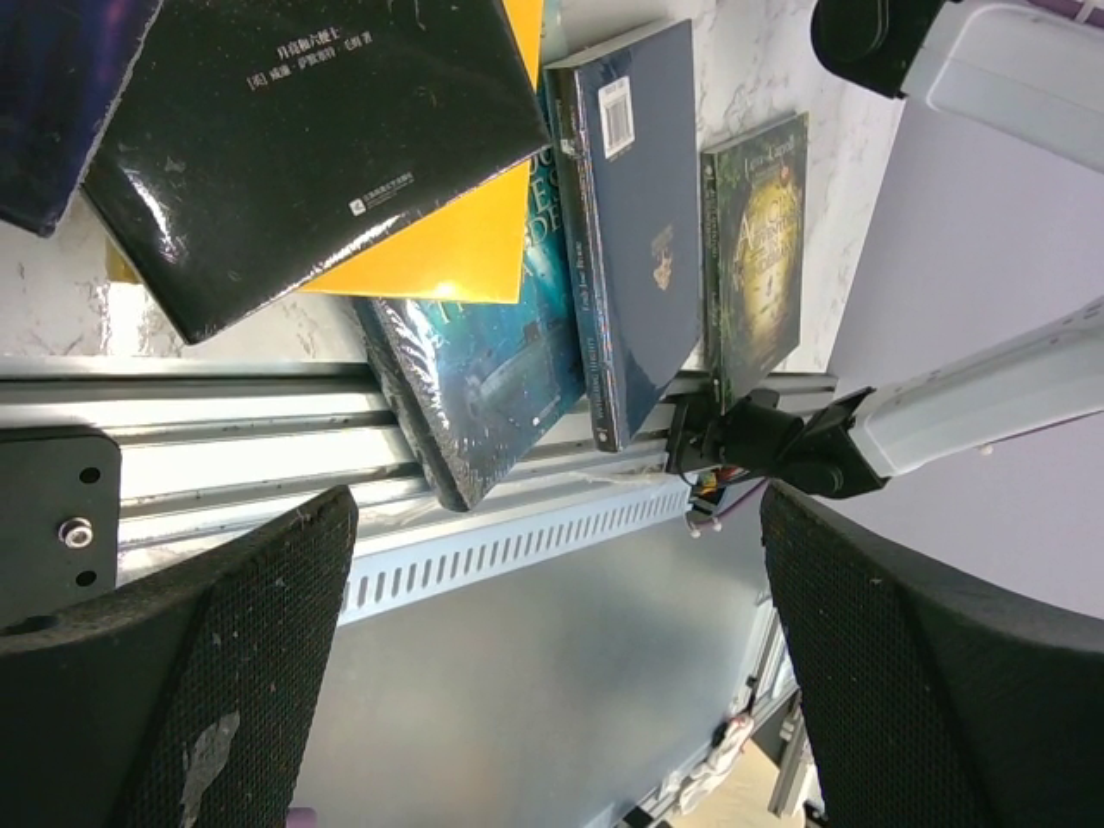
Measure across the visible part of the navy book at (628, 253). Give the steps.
True span ≈ 22.1 cm
Edge pixels: (616, 39), (639, 428)
Span in the image = √((639 − 616)² + (428 − 39)²) = 390 px
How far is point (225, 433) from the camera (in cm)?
28.1
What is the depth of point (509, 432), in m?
0.370
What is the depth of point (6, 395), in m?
0.220
